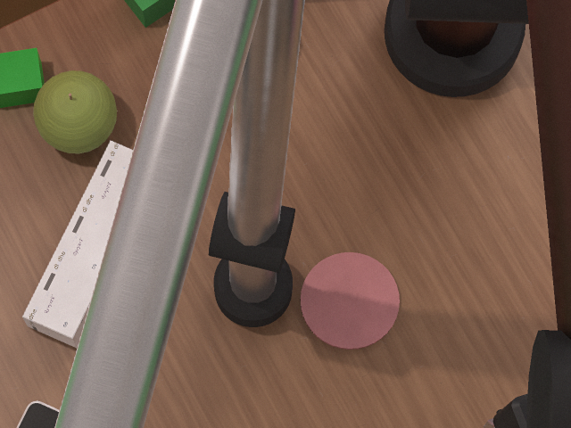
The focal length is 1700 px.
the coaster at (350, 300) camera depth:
1.53 m
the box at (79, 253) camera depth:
1.50 m
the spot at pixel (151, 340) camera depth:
0.81 m
